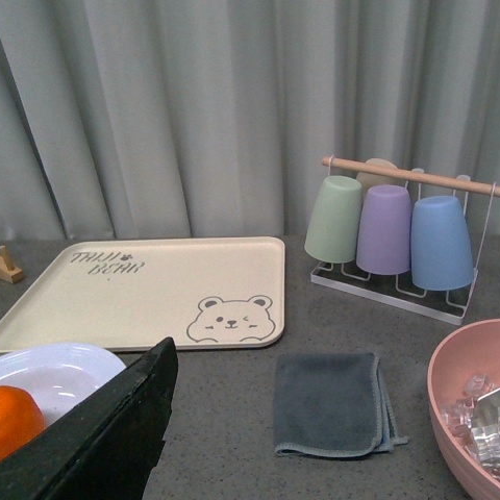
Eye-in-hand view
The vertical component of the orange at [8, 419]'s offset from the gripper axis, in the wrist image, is 24 cm down.
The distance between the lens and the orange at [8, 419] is 36 cm.
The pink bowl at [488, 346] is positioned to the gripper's right.
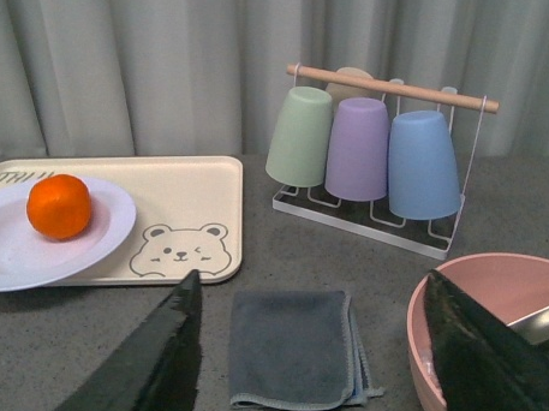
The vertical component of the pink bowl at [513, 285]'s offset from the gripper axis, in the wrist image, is 23 cm down.
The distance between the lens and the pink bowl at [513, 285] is 42 cm.
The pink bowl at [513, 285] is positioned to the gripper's right.
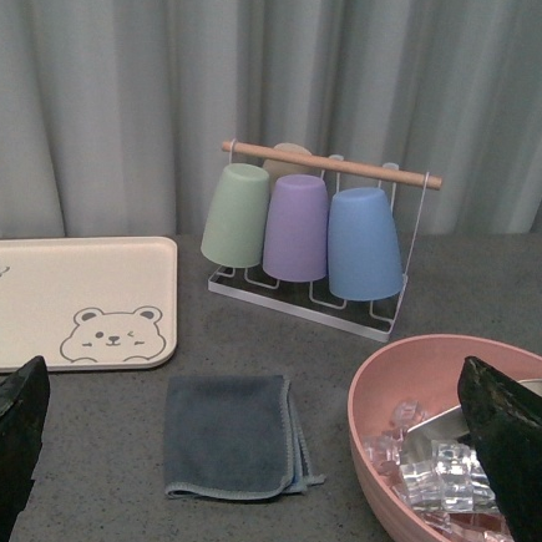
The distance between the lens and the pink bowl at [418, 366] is 42 cm.
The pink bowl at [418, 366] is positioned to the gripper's right.
